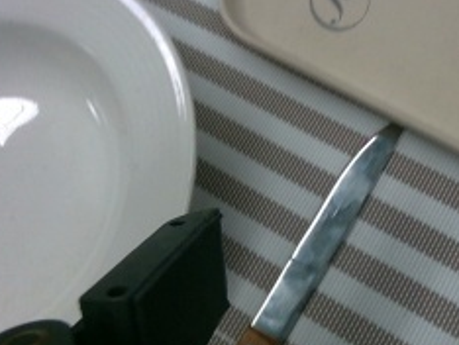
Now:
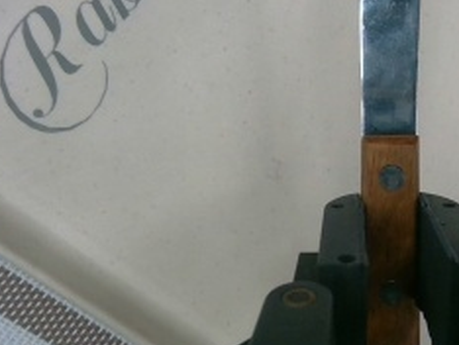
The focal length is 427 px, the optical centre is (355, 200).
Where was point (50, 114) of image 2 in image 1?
[339, 21]
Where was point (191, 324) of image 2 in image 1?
[445, 135]
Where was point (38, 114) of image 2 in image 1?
[333, 22]
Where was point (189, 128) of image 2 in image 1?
[423, 15]
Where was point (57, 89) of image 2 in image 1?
[342, 7]
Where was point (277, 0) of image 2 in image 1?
out of view
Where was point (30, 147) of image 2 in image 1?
[330, 40]
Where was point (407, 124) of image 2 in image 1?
out of view
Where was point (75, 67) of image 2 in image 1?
out of view
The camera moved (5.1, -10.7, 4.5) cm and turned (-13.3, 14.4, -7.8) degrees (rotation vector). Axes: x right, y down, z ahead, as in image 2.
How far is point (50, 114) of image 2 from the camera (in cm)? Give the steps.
Same point in image 1: (339, 21)
Lens distortion: small
Corrected for the turn = (339, 21) rotated by (13.3, -14.4, 7.8) degrees = (255, -130)
Disparity in y = -130 − 114 = -244 px
Pixels from centre = -130 − 200 = -330 px
Depth = (focal length × move down − pixels from centre × move ahead) / disparity = (427 × (-10.7) − (-330) × 4.5) / (-244) = (-4568.9 − (-1485)) / (-244) = -3083.9 / (-244) = 12.6 cm
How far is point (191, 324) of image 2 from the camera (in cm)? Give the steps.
Same point in image 1: (445, 135)
Lens distortion: small
Corrected for the turn = (445, 135) rotated by (13.3, -14.4, 7.8) degrees = (354, 37)
Disparity in y = 37 − 324 = -287 px
Pixels from centre = 37 − 200 = -163 px
Depth = (focal length × move down − pixels from centre × move ahead) / disparity = (427 × (-10.7) − (-163) × 4.5) / (-287) = (-4568.9 − (-733.5)) / (-287) = -3835.4 / (-287) = 13.4 cm
